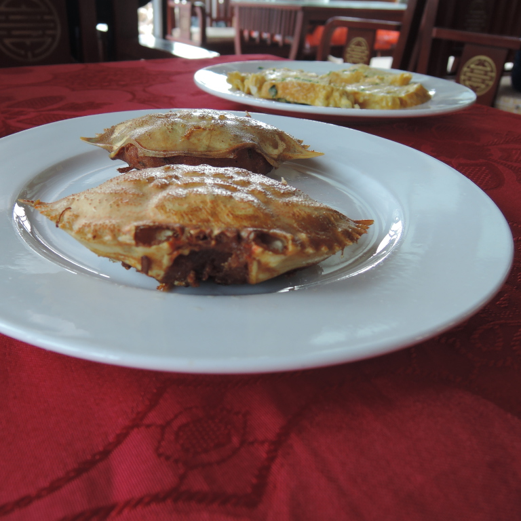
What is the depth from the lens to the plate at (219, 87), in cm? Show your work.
Edge pixels: (193, 78), (474, 104)
True size across the view ≈ 26.2 cm
Size in the image = √((474 - 193)² + (104 - 78)²) = 282 px
Focal length ≈ 480 px
Depth = focal length · true size / size in the image = 480 · 26.2 / 282 = 44.6 cm
